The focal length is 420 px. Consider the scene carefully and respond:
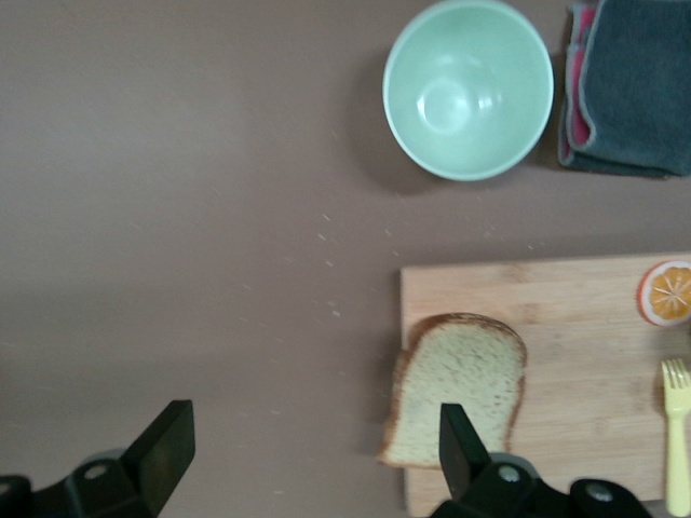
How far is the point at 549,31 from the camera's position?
336 millimetres

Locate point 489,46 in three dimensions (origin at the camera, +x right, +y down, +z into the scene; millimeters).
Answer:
(104, -157, 304)

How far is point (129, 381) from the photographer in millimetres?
374

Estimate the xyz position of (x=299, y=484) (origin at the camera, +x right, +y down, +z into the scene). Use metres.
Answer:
(-0.046, 0.214, 0.397)

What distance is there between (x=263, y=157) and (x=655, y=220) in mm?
345

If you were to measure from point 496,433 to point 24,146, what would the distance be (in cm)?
46.1

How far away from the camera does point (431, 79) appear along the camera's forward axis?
322 mm

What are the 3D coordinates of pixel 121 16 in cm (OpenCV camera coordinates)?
(-17.7, -19.1, 32.4)

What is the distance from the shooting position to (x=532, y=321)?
14.25 inches

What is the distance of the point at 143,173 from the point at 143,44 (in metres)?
0.10

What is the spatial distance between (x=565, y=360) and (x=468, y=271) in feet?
0.40

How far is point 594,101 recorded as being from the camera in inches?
12.71

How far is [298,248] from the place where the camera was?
1.178ft

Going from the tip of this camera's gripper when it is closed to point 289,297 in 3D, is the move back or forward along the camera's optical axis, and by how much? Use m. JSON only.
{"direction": "forward", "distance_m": 0.202}

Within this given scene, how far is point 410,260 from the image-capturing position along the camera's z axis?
1.195ft

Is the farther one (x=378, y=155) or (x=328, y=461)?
(x=328, y=461)

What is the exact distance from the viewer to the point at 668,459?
15.12 inches

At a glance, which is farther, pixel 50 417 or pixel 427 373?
pixel 50 417

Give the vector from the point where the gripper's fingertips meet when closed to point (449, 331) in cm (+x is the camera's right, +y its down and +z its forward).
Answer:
(9.4, -0.1, 17.9)

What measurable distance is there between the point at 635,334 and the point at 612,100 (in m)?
0.20

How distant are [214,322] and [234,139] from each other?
0.16 m

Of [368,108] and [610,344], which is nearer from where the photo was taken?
[368,108]

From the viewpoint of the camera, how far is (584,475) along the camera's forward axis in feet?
1.27

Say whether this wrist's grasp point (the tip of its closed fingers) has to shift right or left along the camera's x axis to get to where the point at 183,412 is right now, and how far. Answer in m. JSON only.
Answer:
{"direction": "left", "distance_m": 0.045}

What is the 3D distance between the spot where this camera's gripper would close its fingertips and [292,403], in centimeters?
23.4
